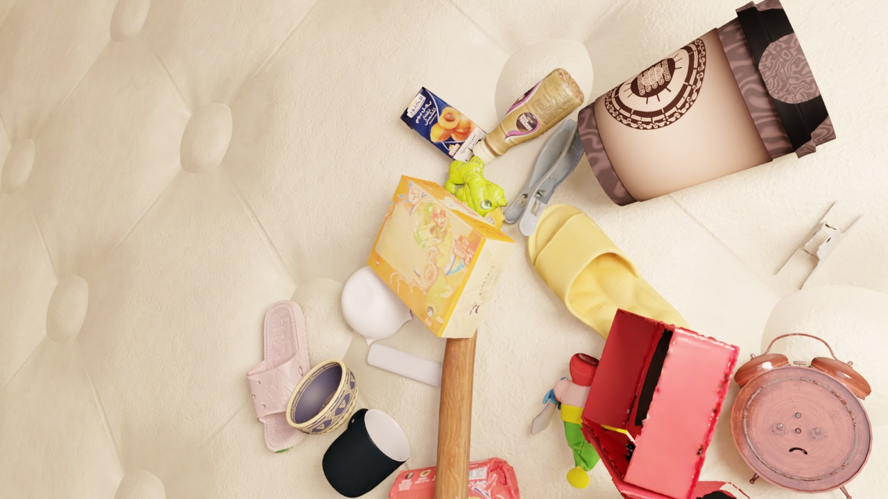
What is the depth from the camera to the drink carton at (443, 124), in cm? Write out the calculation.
Opposite edges: (407, 106), (472, 155)
Actual span across the line of sight ≈ 12.1 cm
Apparent span = sqrt((472 - 407)^2 + (155 - 106)^2) = 81 px
Focal length ≈ 640 px
Distance = focal length * actual span / apparent span = 640 * 12.1 / 81 = 95.6 cm
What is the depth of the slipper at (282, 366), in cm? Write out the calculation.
Opposite edges: (283, 301), (272, 452)
Actual span across the line of sight ≈ 23.7 cm
Apparent span = sqrt((283 - 272)^2 + (452 - 301)^2) = 151 px
Distance = focal length * actual span / apparent span = 640 * 23.7 / 151 = 100.5 cm
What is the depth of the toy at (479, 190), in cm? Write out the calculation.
Opposite edges: (453, 160), (491, 211)
Actual span across the line of sight ≈ 8.9 cm
Apparent span = sqrt((491 - 453)^2 + (211 - 160)^2) = 64 px
Distance = focal length * actual span / apparent span = 640 * 8.9 / 64 = 89.0 cm
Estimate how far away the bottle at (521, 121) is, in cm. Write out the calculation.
Opposite edges: (477, 157), (575, 81)
Actual span across the line of sight ≈ 17.0 cm
Apparent span = sqrt((575 - 477)^2 + (157 - 81)^2) = 124 px
Distance = focal length * actual span / apparent span = 640 * 17.0 / 124 = 87.7 cm
